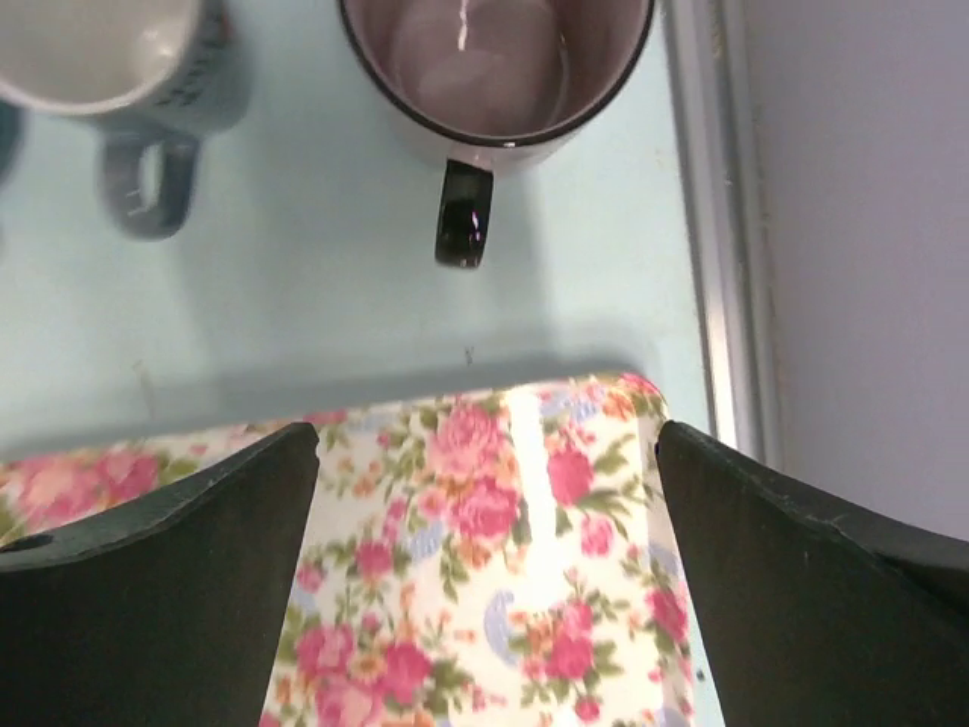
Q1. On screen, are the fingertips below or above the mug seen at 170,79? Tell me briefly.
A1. In the photo, the fingertips are below the mug seen at 170,79.

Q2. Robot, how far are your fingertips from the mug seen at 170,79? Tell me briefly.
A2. The fingertips are 12.6 cm from the mug seen at 170,79.

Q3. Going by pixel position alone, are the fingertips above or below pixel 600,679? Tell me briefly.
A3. The fingertips appear above pixel 600,679 in the camera image.

